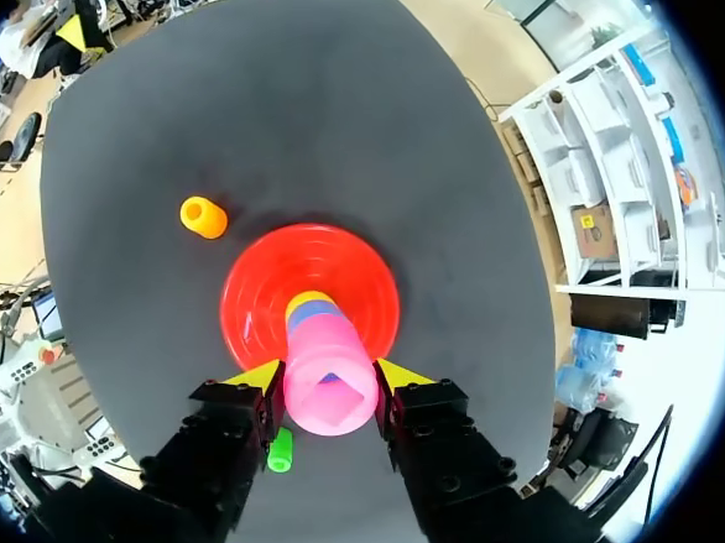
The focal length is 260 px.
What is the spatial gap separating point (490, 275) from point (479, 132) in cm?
19.9

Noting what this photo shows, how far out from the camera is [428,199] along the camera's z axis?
0.931ft

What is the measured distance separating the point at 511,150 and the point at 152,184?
1.64 metres

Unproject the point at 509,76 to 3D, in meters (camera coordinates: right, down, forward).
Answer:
(1.121, -1.407, 1.281)

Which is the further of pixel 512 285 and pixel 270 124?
pixel 512 285

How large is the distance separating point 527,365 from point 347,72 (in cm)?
49.1

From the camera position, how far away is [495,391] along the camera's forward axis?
0.32 metres

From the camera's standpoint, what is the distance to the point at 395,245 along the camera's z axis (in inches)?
10.76

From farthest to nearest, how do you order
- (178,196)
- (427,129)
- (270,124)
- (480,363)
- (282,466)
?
(480,363) > (427,129) > (270,124) > (178,196) > (282,466)

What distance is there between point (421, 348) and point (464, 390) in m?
0.10

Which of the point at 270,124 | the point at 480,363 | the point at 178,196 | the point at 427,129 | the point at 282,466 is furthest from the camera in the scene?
the point at 480,363

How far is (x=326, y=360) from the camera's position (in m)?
0.08

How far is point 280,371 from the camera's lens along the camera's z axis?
0.09m

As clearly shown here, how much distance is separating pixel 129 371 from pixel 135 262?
0.13 metres

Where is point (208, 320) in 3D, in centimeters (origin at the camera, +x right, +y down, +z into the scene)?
(-15.2, 5.0, 22.5)

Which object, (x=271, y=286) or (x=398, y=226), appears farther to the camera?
(x=398, y=226)

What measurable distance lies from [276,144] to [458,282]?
0.836ft

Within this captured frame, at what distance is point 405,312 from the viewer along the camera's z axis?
27.7 cm

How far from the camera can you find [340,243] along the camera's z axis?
0.24 m

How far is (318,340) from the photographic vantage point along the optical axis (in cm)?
9.3

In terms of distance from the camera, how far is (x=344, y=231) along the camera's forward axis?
240mm

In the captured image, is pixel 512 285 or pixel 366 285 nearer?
pixel 366 285

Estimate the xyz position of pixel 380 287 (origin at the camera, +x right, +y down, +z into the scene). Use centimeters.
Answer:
(1.7, 1.5, 24.8)
